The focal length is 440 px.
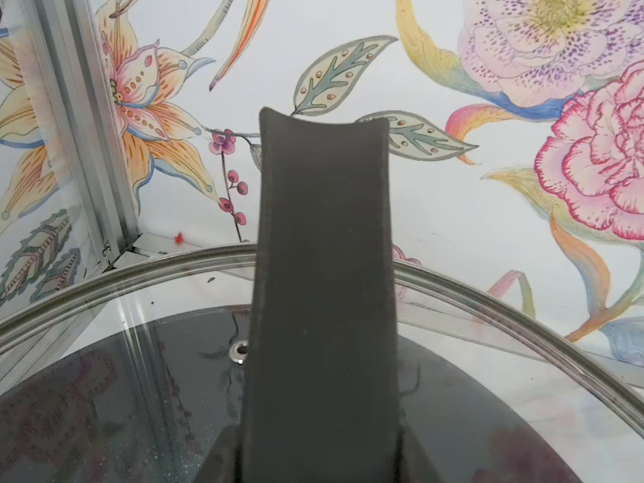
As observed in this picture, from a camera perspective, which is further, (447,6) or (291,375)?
(447,6)

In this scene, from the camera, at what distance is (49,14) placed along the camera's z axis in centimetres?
31.0

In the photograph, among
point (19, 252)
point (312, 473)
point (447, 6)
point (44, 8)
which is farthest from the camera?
point (19, 252)

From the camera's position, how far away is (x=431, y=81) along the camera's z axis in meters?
0.295

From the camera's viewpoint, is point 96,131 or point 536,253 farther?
point 96,131

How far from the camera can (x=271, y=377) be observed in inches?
3.42

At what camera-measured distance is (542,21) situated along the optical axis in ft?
0.845

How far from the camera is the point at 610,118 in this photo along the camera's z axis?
0.279 metres

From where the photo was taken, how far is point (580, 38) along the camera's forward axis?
25.7 centimetres

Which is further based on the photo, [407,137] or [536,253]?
[536,253]

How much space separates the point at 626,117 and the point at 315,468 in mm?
298

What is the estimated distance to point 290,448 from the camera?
0.269ft

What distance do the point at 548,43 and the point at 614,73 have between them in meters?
0.044

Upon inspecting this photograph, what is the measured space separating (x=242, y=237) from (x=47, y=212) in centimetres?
16.8

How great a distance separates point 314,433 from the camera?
0.272 feet

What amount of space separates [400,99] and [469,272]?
5.95 inches

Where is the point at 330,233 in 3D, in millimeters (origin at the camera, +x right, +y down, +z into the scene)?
(2, -2, 104)

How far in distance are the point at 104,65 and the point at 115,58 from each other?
0.046ft

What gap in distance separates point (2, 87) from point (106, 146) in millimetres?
89

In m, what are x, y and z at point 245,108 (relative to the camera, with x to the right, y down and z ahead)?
(-0.061, -0.101, 0.344)

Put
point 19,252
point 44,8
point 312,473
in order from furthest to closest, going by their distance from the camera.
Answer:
point 19,252 > point 44,8 > point 312,473

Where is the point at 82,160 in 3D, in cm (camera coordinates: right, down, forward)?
(-21.3, -6.9, 38.4)

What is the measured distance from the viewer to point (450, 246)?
0.363 meters
